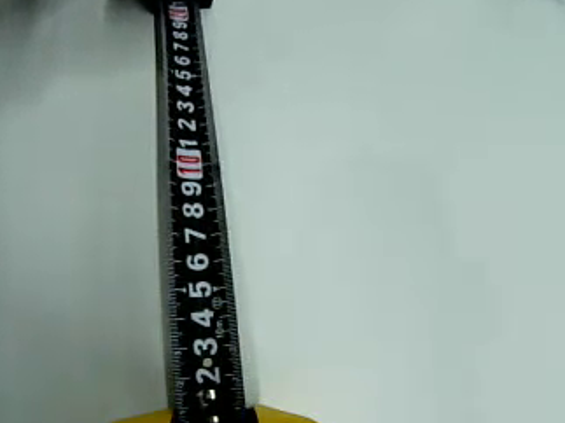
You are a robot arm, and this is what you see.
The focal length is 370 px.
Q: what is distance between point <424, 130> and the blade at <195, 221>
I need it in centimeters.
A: In the real scene, point <424, 130> and the blade at <195, 221> are separated by 11.7cm, point to point.
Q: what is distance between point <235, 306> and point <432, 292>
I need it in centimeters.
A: In the real scene, point <235, 306> and point <432, 292> are separated by 8.2cm, point to point.
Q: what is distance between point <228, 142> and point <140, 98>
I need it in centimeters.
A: In the real scene, point <228, 142> and point <140, 98> are separated by 4.7cm, point to point.
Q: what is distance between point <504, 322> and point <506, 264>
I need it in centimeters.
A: In the real scene, point <504, 322> and point <506, 264> are separated by 2.7cm, point to point.
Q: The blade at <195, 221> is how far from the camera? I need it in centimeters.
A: The blade at <195, 221> lies at roughly 12.6cm from the camera.
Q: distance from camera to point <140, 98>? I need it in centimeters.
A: Point <140, 98> appears at a camera distance of 15.4cm.
